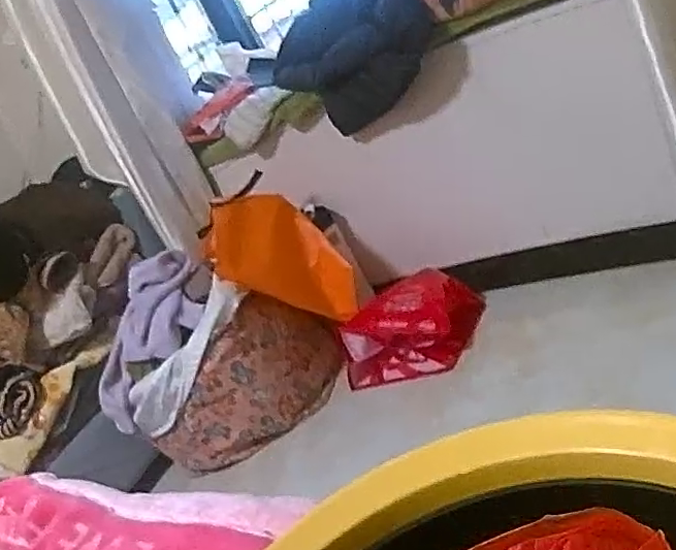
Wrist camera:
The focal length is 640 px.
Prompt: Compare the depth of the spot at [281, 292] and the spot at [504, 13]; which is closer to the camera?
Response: spot at [504, 13]

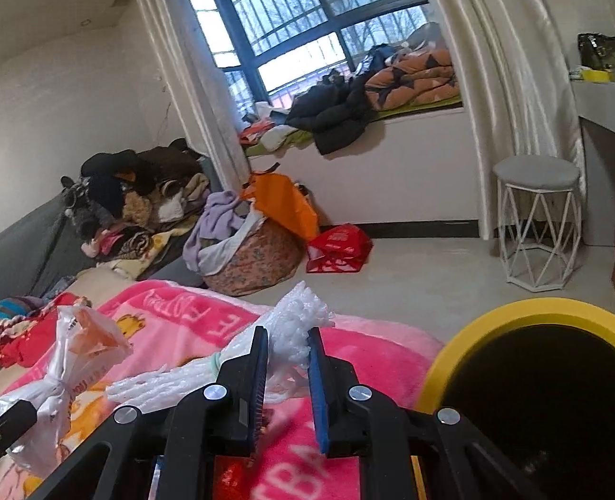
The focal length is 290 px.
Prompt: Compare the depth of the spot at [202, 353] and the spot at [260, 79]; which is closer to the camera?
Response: spot at [202, 353]

